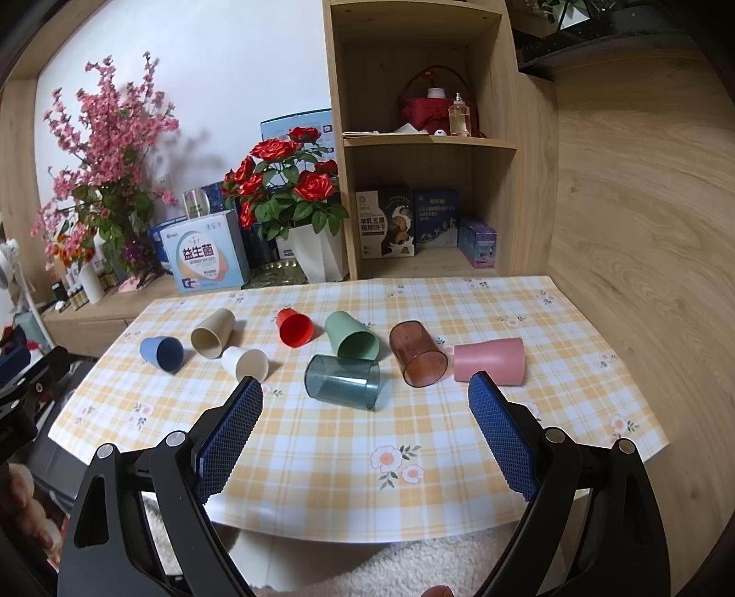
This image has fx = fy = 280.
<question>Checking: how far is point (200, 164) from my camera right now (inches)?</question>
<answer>35.2 inches</answer>
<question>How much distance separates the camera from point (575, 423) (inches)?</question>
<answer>11.8 inches</answer>
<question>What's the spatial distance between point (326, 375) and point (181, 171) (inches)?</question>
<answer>43.0 inches</answer>
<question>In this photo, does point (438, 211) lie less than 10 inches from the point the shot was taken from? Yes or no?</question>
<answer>No</answer>
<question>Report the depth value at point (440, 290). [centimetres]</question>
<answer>65.8 centimetres</answer>
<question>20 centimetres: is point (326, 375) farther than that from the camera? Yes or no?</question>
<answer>Yes</answer>
